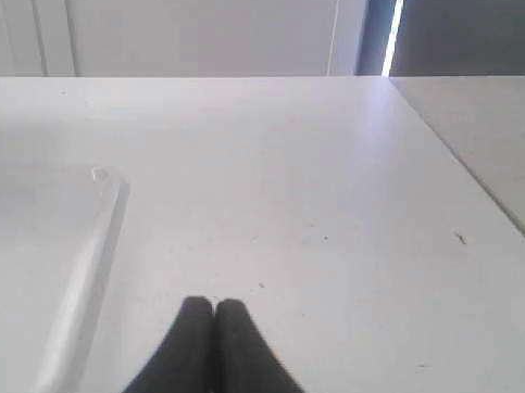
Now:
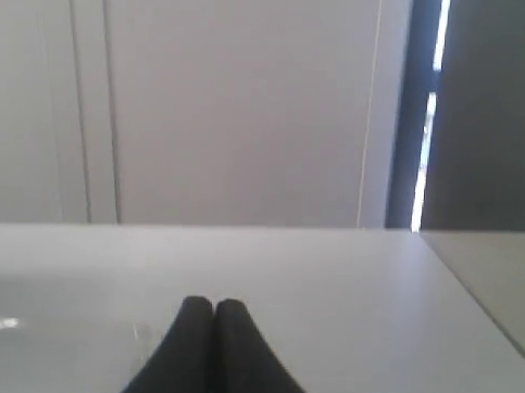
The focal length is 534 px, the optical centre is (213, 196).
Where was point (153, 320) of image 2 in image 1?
[114, 165]
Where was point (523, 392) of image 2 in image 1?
[482, 221]
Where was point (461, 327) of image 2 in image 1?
[425, 165]
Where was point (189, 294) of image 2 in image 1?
[151, 140]
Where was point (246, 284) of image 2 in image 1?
[210, 130]
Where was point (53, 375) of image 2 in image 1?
[11, 217]
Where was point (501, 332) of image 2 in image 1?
[464, 169]
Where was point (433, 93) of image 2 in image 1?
out of view
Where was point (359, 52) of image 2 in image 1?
out of view
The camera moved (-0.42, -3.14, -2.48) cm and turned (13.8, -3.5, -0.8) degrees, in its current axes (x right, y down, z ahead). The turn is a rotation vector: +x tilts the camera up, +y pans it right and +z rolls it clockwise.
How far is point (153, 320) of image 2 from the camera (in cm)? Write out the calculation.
In image 1: (114, 165)
Lens distortion: small
With the camera's turn undone = (114, 165) rotated by (-13.8, 3.5, 0.8) degrees = (146, 293)
Disparity in y = 293 - 320 = -27 px
Pixels from centre = 293 - 196 = 97 px
Depth = (focal length * move down - pixels from centre * move ahead) / disparity = (534 * (-3.14) - 97 * (-2.48)) / (-27) = (-1676.76 - (-240.56)) / (-27) = -1436.2 / (-27) = 53.2 cm
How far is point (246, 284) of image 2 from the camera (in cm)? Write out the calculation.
In image 1: (210, 130)
Lens distortion: small
With the camera's turn undone = (210, 130) rotated by (-13.8, 3.5, 0.8) degrees = (243, 259)
Disparity in y = 259 - 284 = -25 px
Pixels from centre = 259 - 196 = 63 px
Depth = (focal length * move down - pixels from centre * move ahead) / disparity = (534 * (-3.14) - 63 * (-2.48)) / (-25) = (-1676.76 - (-156.24)) / (-25) = -1520.52 / (-25) = 60.8 cm
